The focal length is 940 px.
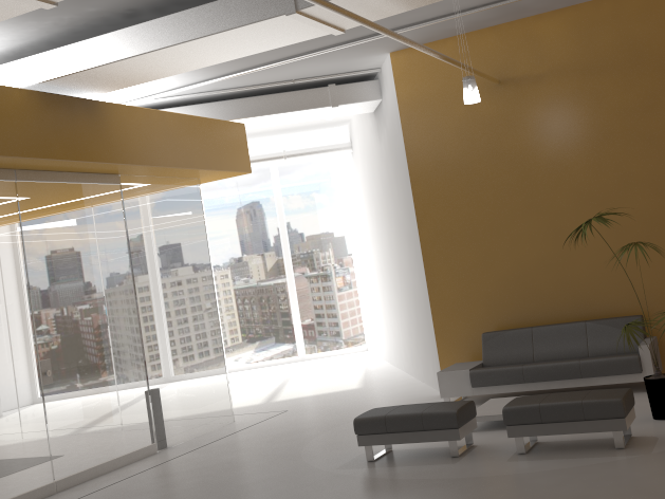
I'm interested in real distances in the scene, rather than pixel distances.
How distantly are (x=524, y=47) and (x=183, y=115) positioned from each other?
4306 millimetres

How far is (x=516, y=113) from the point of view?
11.6 metres

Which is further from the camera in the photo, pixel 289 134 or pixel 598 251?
pixel 289 134

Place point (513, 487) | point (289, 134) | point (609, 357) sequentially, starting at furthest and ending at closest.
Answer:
1. point (289, 134)
2. point (609, 357)
3. point (513, 487)

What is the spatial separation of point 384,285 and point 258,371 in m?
4.33

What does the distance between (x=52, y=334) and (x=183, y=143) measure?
9.94ft

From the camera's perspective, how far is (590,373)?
1029 cm

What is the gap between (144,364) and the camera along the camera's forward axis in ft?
36.0

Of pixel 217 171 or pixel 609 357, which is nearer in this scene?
pixel 609 357

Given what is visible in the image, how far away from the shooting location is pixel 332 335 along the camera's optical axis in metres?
20.1

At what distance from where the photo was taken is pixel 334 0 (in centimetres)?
785

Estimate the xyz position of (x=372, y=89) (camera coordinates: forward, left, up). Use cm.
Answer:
(1340, -58, 230)

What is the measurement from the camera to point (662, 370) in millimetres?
11025

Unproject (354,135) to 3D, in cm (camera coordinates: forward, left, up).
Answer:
(1703, -40, 207)

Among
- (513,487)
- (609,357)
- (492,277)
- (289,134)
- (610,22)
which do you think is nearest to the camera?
(513,487)

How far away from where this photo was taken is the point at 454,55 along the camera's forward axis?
11.9 meters

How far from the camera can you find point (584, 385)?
10.4 metres

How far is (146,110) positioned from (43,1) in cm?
392

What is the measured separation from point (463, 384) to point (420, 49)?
4045mm

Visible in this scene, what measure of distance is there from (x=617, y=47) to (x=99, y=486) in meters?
7.60

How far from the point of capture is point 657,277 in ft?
36.1

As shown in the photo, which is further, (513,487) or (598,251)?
(598,251)

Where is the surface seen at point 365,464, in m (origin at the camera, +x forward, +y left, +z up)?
(8.58, -0.29, -1.94)
